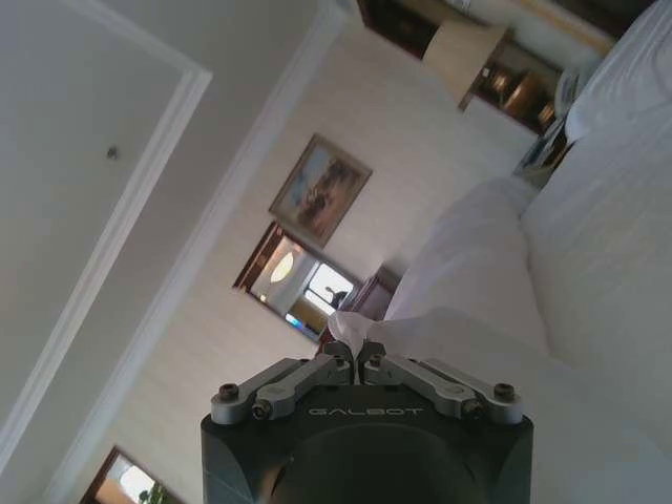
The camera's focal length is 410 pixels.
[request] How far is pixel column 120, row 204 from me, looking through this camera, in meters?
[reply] 2.816 meters
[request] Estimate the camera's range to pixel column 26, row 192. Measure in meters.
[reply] 2.105 meters
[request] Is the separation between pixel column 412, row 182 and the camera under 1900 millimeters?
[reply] No
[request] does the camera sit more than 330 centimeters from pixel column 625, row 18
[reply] No
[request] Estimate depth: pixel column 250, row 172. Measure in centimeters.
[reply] 367.3 centimeters
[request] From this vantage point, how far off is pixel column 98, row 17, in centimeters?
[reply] 184.4 centimeters
